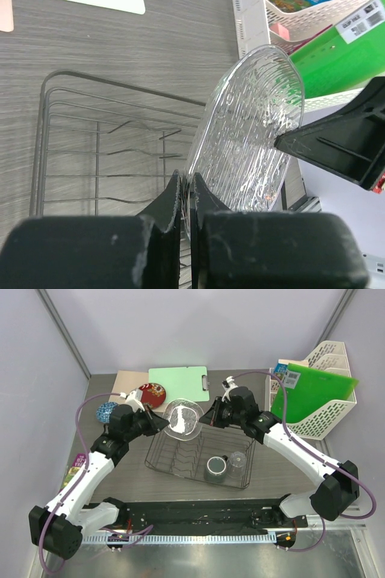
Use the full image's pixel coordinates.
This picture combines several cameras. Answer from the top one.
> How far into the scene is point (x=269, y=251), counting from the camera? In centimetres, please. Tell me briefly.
From the viewpoint of this photo, point (x=269, y=251) is 3.1 cm away.
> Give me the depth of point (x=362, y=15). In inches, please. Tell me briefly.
In this image, the depth of point (x=362, y=15) is roughly 16.5 in.
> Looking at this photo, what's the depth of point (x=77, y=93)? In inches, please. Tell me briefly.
The camera is separated from point (x=77, y=93) by 12.8 in.
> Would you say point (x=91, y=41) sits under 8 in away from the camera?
No
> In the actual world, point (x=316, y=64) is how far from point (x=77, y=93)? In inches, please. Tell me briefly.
The real-world distance between point (x=316, y=64) and point (x=77, y=93) is approximately 19.0 in.
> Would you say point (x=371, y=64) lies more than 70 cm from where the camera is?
No
